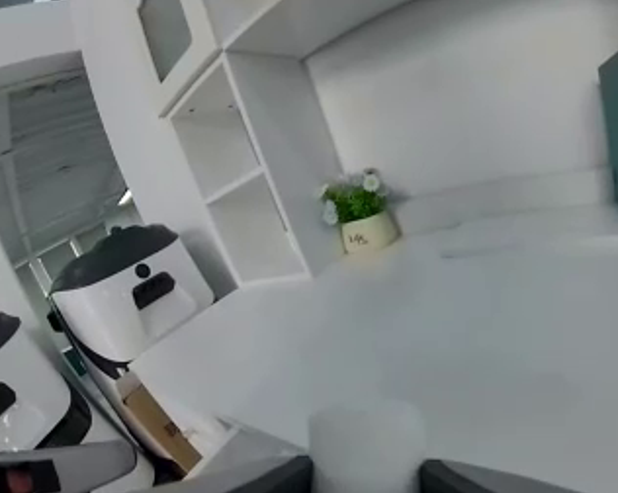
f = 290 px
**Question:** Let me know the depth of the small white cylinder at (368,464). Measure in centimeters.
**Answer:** 8.1 centimeters.

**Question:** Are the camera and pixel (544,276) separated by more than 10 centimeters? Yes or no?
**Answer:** Yes.

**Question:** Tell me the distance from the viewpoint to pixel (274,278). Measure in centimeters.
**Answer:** 73.4 centimeters.

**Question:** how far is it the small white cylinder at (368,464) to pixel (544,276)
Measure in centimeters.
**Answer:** 33.6 centimeters.

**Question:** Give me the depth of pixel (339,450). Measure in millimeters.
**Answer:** 86 millimeters.

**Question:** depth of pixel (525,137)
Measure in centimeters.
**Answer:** 48.5 centimeters.

